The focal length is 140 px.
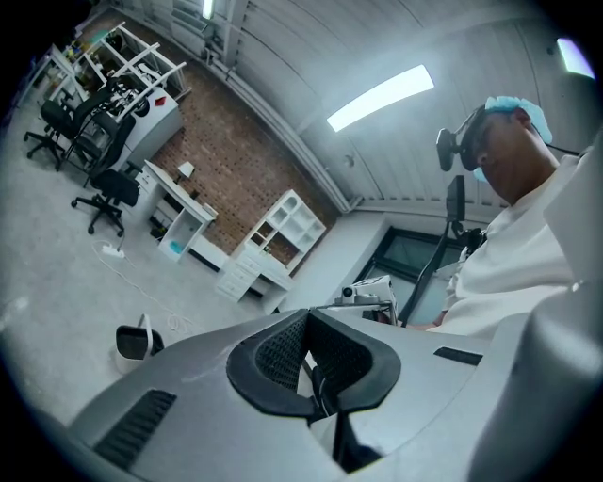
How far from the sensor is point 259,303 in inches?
95.14

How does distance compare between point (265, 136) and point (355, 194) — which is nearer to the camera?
point (265, 136)

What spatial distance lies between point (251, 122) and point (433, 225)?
3.344 m

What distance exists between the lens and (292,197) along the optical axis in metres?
2.313

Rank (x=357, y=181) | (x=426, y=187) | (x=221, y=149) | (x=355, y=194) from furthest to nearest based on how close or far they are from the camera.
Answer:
(x=355, y=194)
(x=357, y=181)
(x=221, y=149)
(x=426, y=187)

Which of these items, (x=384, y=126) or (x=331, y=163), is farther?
(x=331, y=163)

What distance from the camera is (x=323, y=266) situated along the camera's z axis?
2.514 m

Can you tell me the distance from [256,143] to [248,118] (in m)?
0.521

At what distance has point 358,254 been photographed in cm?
214.9

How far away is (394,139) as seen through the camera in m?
1.354

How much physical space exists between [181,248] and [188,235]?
322 millimetres

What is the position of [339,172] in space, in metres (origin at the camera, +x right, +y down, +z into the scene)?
(0.696, -1.304, 2.551)

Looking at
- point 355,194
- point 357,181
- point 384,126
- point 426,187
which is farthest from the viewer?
point 355,194

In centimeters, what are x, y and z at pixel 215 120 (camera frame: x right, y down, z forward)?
(-146.5, -199.1, 172.9)

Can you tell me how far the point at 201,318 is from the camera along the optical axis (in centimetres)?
111.0

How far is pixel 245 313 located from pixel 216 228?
1425 millimetres

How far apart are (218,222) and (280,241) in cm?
114.2

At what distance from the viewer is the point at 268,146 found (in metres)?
2.226

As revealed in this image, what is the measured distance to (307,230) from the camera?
8.506 ft

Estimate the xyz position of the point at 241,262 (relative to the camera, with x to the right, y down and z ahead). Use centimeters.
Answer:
(-82.5, 29.3, 180.7)

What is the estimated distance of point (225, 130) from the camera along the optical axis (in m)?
1.852

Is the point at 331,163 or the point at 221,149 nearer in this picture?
the point at 221,149

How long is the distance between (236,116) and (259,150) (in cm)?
76.7
